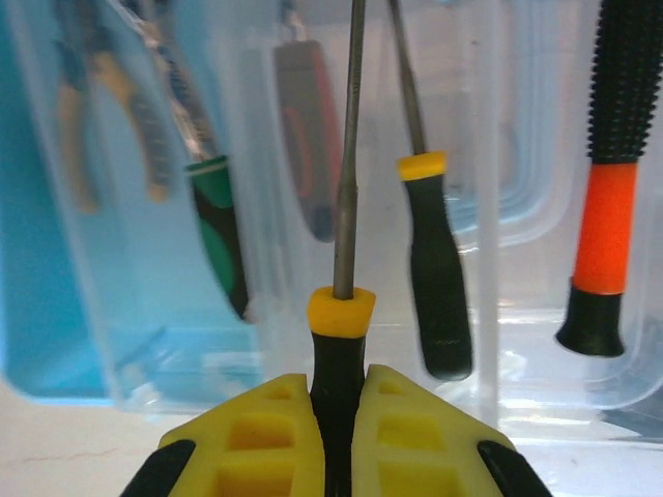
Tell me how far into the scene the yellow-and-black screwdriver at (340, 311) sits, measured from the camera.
About 8.5cm from the camera.
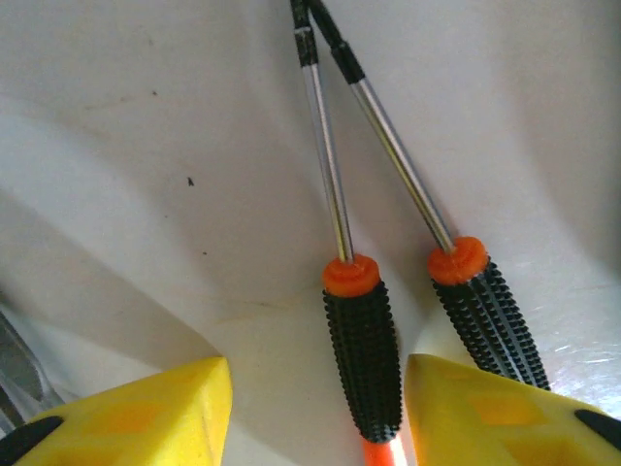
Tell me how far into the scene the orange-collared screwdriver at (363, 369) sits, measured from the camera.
About 7.7cm from the camera.
